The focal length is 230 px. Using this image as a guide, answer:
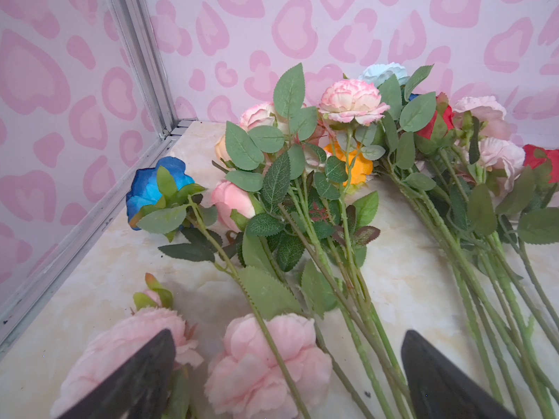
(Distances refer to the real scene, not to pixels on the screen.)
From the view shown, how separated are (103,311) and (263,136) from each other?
212mm

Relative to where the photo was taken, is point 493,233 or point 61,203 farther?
point 61,203

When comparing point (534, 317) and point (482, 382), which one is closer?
point (482, 382)

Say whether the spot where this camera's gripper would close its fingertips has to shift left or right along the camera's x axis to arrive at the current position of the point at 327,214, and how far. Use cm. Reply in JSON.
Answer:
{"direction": "right", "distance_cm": 4.6}

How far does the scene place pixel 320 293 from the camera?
0.638 ft

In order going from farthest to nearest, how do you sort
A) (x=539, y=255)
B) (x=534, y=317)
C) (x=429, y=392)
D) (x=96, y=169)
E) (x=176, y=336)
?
1. (x=96, y=169)
2. (x=539, y=255)
3. (x=534, y=317)
4. (x=176, y=336)
5. (x=429, y=392)

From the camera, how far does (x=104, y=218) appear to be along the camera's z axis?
0.328m

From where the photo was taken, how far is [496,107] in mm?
280

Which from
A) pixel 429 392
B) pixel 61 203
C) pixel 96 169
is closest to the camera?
pixel 429 392

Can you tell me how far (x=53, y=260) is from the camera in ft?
0.940

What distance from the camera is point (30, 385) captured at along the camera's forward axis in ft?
0.542

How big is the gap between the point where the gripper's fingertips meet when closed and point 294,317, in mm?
62

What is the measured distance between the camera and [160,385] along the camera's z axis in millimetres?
86

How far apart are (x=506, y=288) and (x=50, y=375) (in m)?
0.351

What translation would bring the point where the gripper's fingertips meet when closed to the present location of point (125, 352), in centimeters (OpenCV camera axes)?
(-8.6, 2.2, 3.6)

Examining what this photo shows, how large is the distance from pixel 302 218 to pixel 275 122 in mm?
122

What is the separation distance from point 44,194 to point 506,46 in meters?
0.638

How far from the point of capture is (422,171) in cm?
28.7

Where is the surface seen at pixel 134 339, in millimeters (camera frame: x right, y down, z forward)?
(-85, 71, 140)

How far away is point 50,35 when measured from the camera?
0.269 m

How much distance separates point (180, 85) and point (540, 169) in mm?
548

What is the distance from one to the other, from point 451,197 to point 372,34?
0.847ft

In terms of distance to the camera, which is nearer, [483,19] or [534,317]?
[534,317]

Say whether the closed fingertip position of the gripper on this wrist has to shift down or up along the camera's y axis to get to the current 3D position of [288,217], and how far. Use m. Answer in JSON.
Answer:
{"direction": "up", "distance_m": 0.044}

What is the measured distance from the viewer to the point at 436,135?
0.257 metres

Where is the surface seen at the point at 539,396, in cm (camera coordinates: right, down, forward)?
(16.5, 11.0, 14.4)

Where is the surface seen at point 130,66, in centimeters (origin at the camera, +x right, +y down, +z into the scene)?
(-23.8, -21.5, 38.3)
